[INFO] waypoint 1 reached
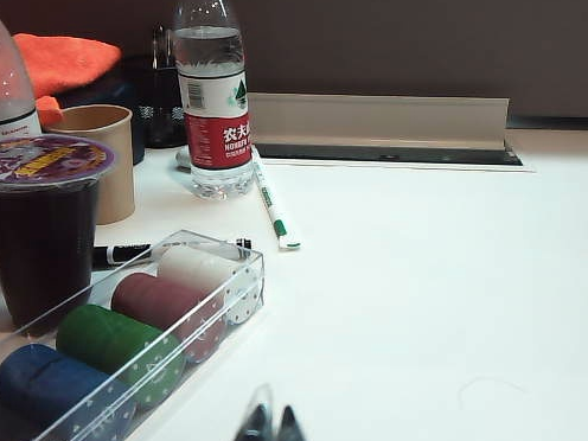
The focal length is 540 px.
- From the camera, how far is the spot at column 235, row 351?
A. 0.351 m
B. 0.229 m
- A.
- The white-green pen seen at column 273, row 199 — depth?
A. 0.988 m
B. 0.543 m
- B.
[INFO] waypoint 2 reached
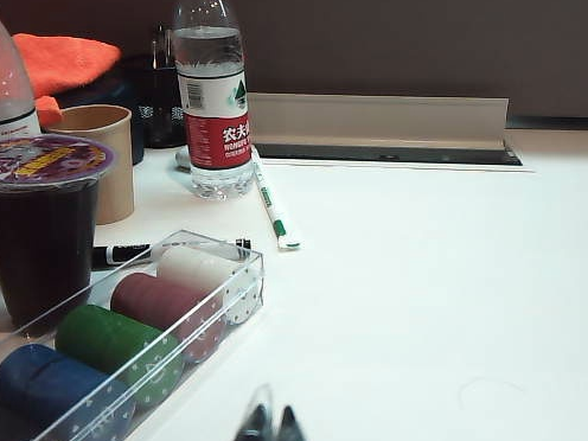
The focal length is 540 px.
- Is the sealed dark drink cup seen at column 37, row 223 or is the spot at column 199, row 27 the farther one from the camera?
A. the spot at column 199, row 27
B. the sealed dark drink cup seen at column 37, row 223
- A.
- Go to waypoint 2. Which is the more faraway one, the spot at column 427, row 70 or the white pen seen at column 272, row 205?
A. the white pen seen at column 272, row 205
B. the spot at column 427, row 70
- B.
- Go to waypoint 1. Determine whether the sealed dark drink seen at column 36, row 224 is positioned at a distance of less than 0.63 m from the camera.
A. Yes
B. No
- A.
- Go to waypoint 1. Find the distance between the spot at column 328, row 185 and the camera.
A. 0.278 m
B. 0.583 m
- B.
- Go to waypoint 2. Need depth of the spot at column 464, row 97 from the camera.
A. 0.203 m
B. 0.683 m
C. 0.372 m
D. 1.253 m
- B.
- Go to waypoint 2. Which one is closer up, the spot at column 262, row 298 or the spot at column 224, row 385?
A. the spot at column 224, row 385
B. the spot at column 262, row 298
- A.
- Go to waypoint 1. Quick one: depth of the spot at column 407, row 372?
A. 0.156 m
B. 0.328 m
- B.
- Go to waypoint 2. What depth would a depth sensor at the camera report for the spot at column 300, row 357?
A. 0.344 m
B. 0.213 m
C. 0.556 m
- A.
